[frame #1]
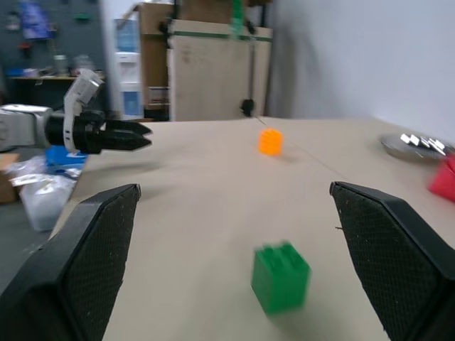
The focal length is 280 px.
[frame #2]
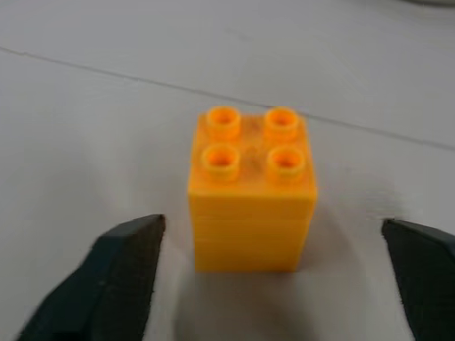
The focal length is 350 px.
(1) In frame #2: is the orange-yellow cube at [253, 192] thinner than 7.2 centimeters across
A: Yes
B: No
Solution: A
